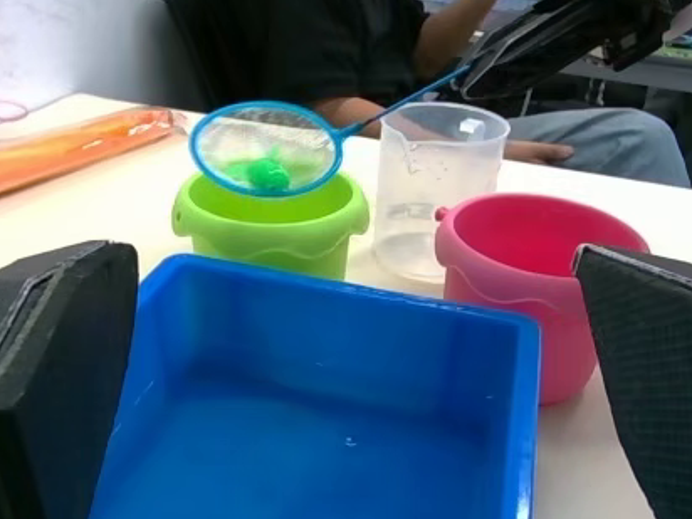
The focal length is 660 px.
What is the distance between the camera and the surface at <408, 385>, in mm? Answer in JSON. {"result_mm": 343}
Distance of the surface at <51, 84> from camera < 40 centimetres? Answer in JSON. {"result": false}
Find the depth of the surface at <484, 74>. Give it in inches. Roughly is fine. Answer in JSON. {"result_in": 14}
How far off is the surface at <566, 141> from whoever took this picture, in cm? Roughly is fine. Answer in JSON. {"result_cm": 112}
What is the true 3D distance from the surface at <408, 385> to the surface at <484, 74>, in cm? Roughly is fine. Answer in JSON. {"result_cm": 17}
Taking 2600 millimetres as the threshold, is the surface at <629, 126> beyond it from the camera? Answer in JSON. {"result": false}
